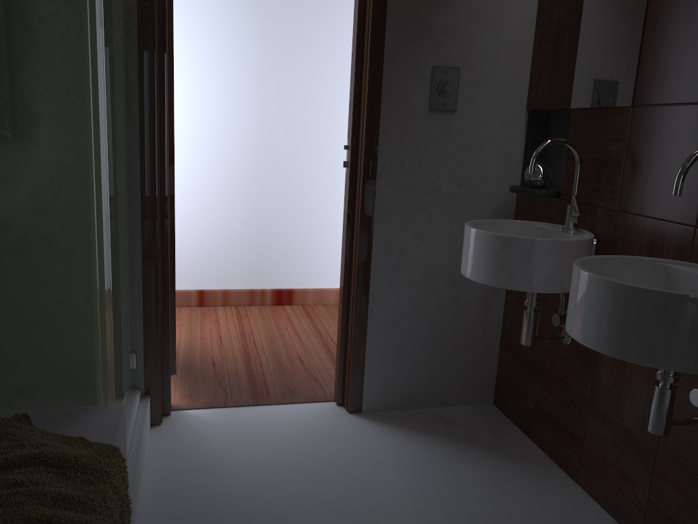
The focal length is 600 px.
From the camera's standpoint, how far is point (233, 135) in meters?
3.70

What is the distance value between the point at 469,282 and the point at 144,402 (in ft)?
4.50

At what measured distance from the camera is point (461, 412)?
260 centimetres

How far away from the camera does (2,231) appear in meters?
1.38

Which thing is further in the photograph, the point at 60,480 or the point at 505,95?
the point at 505,95

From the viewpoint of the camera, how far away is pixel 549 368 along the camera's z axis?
7.39 ft

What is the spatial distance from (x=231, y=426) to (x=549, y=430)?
3.99 feet

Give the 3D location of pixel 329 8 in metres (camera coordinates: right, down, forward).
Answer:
(-0.12, -1.54, 3.67)

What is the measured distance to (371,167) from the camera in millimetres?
2322

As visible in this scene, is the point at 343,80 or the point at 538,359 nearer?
the point at 538,359

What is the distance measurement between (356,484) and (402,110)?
1362mm

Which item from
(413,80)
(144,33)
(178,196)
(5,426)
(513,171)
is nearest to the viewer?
(5,426)

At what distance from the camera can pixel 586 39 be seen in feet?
6.68

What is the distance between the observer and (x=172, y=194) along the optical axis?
2335mm

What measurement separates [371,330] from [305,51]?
202cm

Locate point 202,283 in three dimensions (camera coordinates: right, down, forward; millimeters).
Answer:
(-933, 137, 3857)

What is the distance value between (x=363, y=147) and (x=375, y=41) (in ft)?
1.26

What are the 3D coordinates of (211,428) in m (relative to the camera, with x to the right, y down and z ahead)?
(-0.53, 0.64, 2.35)

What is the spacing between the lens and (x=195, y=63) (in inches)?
140

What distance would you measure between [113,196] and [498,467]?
1.59 meters

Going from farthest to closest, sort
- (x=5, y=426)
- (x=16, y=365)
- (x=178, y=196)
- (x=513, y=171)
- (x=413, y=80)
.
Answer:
(x=178, y=196) → (x=513, y=171) → (x=413, y=80) → (x=16, y=365) → (x=5, y=426)

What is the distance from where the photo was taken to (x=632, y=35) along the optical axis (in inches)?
71.8

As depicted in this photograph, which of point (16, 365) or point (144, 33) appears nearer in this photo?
point (16, 365)
